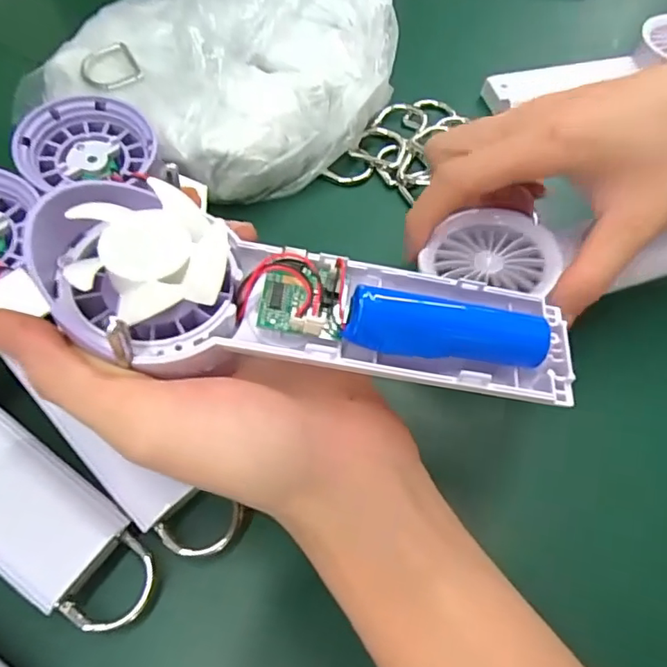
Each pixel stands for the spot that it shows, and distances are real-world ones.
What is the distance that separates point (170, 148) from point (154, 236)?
14.1cm

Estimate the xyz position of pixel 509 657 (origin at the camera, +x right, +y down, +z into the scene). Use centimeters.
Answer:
(4.9, 9.0, 15.3)

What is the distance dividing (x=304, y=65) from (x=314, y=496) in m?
0.262

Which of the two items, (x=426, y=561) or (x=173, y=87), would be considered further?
(x=173, y=87)

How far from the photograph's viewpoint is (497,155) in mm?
230

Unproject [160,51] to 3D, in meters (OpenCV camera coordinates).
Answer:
(-0.102, -0.166, 0.325)

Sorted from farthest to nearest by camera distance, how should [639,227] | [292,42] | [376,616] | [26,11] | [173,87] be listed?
[26,11], [292,42], [173,87], [639,227], [376,616]

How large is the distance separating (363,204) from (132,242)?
19.4 centimetres

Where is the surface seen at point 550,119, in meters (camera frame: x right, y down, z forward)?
(0.088, -0.087, 0.223)

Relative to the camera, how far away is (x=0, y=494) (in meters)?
0.203

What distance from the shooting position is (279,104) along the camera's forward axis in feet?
0.991

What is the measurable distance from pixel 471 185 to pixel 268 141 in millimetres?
117

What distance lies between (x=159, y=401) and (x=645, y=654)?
22.8 centimetres

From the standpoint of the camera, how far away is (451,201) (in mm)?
239

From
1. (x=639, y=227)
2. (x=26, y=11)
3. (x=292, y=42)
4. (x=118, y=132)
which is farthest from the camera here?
(x=26, y=11)

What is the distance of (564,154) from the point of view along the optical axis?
22.0 cm

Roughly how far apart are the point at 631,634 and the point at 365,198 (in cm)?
25.6

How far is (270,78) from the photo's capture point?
0.318m

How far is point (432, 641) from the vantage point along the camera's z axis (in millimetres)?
151

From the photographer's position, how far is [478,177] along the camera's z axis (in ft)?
0.763

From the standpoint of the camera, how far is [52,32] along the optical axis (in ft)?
2.368

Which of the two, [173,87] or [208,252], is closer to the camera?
[208,252]

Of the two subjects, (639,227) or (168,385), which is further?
(639,227)
